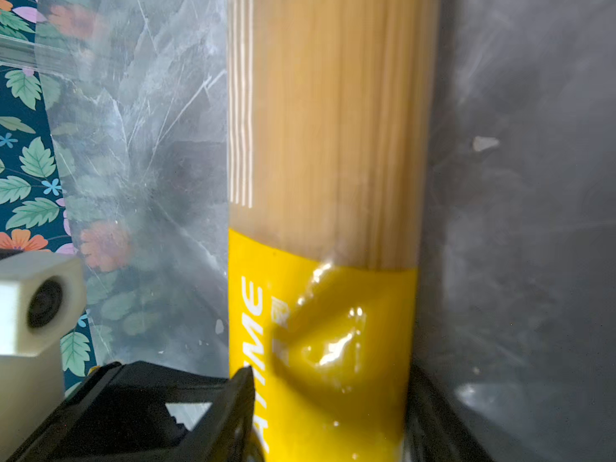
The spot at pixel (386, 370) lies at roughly 85 mm from the camera.
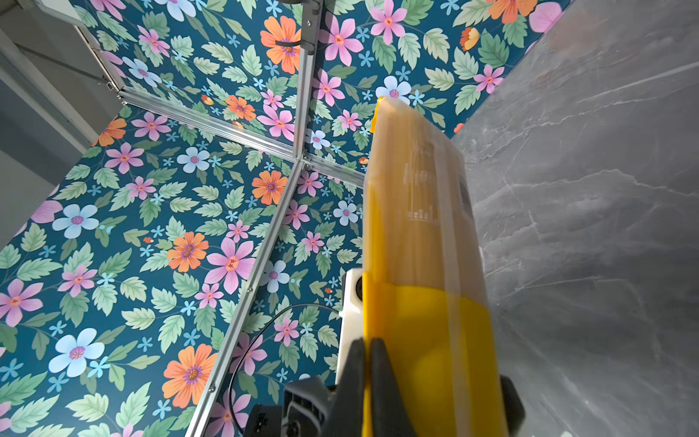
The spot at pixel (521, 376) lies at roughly 280 mm from the camera.
